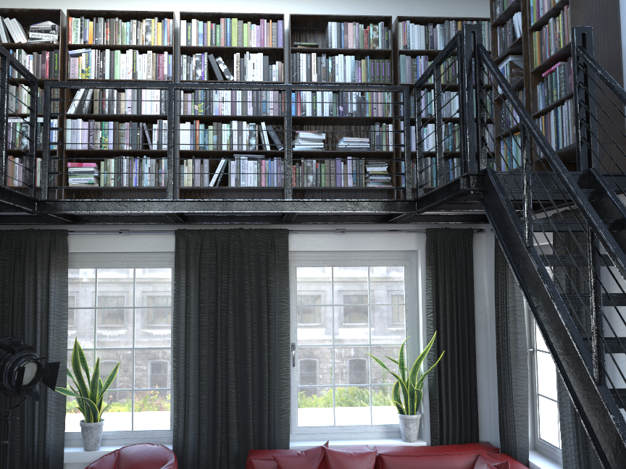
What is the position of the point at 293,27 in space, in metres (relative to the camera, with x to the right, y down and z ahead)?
(-0.17, -1.79, 5.54)

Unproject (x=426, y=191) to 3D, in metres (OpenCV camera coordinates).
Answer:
(0.96, -0.37, 5.48)

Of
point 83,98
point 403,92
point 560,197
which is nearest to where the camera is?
point 560,197

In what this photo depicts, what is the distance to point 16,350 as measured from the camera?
437 cm

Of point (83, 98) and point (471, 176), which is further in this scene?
point (83, 98)

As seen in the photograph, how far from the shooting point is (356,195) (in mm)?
5494

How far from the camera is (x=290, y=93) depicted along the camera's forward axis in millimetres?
4560

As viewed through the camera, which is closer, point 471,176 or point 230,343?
point 471,176

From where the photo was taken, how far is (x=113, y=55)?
5.14 m

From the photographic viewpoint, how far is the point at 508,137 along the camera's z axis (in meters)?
4.67

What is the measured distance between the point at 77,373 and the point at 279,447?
1702 millimetres

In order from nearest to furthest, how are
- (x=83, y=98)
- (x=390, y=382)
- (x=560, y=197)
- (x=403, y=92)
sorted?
(x=560, y=197) → (x=403, y=92) → (x=83, y=98) → (x=390, y=382)

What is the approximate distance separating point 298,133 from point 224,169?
0.68 m

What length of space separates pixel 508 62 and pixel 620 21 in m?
1.01

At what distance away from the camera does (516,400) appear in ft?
16.1

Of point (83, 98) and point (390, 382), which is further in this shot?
point (390, 382)

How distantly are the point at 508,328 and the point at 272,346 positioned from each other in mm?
1876

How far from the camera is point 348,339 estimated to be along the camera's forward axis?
5.55 meters

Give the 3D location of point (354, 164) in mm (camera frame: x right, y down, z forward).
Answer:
(340, -572, 5255)

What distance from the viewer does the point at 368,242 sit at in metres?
5.48

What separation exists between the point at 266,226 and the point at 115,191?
1.28 meters

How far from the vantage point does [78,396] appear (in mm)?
4965

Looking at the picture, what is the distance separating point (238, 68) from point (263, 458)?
3096 mm
